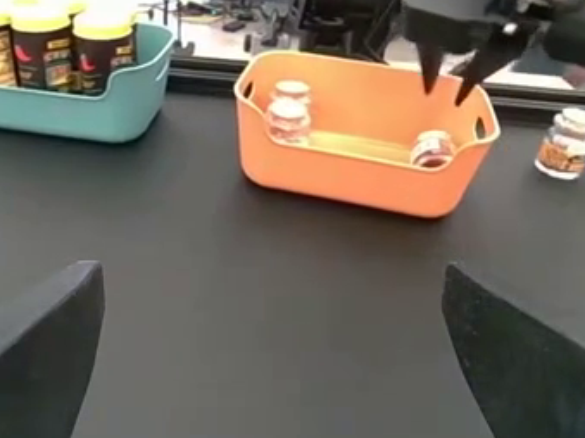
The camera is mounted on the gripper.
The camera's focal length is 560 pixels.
Prompt: Depth to pixel (164, 390), please. [centimetres] Number only.
Response: 30.0

Prompt: Which is more close to camera, pixel (523, 275) or pixel (138, 419)?
Response: pixel (138, 419)

Prompt: what is the distance from camera to pixel (328, 200) minus the distance to pixel (309, 344)
[centimetres] Number only.
Response: 13.5

Prompt: How far is pixel (37, 344) from where the picture was taken, in centimetres? Number only.
Response: 7.2

Prompt: Tell me the distance between the camera and pixel (44, 328). [centimetres] Number only.
Response: 7.4

Prompt: What's the spatial distance between pixel (309, 344) and pixel (37, 344), in centimetres? Number only.
Response: 28.2

